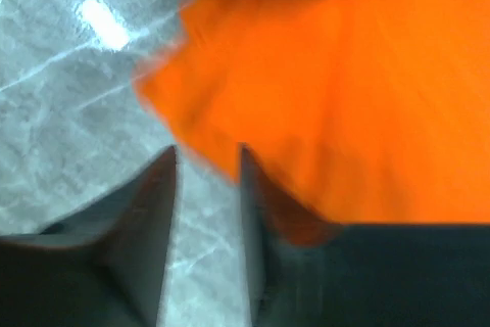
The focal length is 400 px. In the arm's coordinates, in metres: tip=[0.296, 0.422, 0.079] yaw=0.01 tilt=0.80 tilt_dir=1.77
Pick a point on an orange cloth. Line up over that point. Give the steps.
Orange cloth: pixel (384, 98)
Where the gripper would land: (232, 134)
Offset right in the image ≈ 0.071 m
Offset up in the image ≈ 0.019 m
Image right, in the arm's axes = (cos(yaw), sin(yaw)) = (cos(0.01), sin(0.01)) = (1.000, 0.010)
Image up, in the arm's axes = (-sin(yaw), cos(yaw)) = (-0.010, 1.000)
Move = offset right × image right + offset up × image up = 0.071 × (1.000, 0.010) + 0.019 × (-0.010, 1.000) = (0.071, 0.020) m
Goal = tip + move = (0.296, 0.422) + (0.071, 0.020) = (0.367, 0.442) m
Length of the move = √(0.071² + 0.020²) = 0.074 m
Already lined up (within 0.02 m)? 0.074 ≥ 0.02, so no
